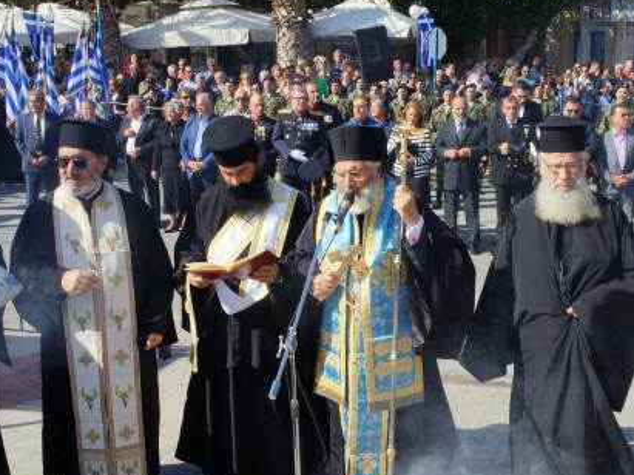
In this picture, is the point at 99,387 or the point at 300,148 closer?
the point at 99,387

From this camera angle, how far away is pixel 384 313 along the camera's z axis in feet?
15.0

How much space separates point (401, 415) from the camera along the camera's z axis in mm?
4726

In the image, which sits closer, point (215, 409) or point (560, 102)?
point (215, 409)

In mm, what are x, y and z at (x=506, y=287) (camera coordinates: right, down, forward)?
(929, 245, 4637)

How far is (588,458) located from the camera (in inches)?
171

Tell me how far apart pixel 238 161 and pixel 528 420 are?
1907 millimetres

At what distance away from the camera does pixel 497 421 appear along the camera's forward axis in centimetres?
609

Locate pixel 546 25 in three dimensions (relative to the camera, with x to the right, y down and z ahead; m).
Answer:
(7.83, -7.26, 32.38)

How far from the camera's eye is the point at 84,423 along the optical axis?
5.05 meters

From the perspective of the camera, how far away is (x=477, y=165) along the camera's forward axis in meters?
11.7

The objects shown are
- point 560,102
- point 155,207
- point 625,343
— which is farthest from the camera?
point 560,102

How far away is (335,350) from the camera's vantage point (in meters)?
4.67

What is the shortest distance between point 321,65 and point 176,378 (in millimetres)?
14134

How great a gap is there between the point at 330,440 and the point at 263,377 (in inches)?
19.7

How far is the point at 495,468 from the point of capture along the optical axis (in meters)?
5.36

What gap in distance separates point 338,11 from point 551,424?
72.0 ft

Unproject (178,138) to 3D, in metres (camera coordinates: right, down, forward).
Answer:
(-1.84, -1.33, 13.28)

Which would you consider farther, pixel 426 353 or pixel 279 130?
pixel 279 130

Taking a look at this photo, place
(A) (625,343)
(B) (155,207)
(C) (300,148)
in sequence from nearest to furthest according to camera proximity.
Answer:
(A) (625,343), (C) (300,148), (B) (155,207)

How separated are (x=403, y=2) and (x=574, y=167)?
27.9 m

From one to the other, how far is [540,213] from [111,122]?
11.8m

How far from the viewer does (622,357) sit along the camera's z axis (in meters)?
4.33
